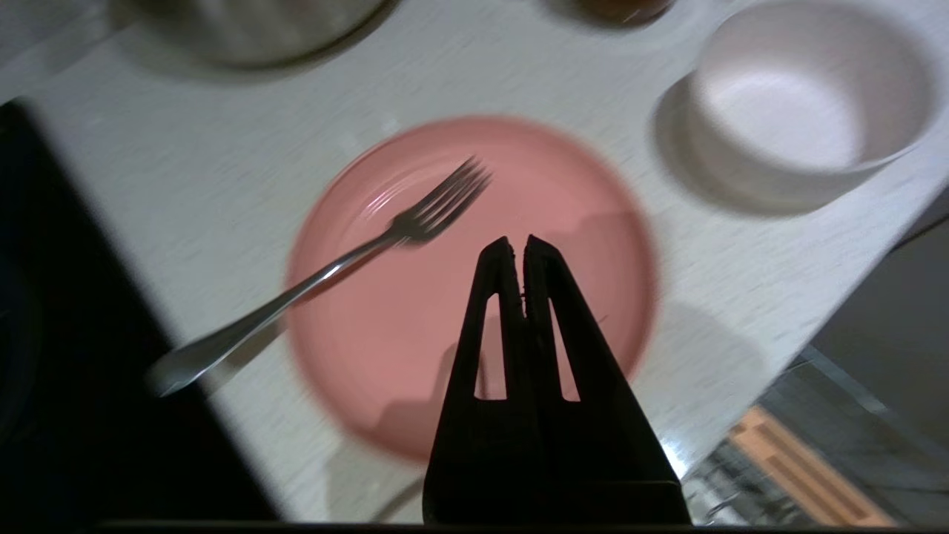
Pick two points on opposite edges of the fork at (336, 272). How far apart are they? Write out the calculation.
Real size ≈ 22.4 cm
Endpoints: (151, 392), (488, 175)
Apparent size = √((488 − 151)² + (392 − 175)²) = 401 px
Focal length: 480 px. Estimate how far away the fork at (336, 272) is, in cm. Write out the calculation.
Depth = focal length × real size ÷ apparent size = 480 × 22.4 ÷ 401 = 26.8 cm
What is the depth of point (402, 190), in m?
0.285
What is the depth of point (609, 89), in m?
0.305
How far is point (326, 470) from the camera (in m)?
0.236
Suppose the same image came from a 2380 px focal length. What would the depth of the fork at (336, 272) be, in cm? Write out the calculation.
Depth = focal length × real size ÷ apparent size = 2380 × 22.4 ÷ 401 = 132.9 cm
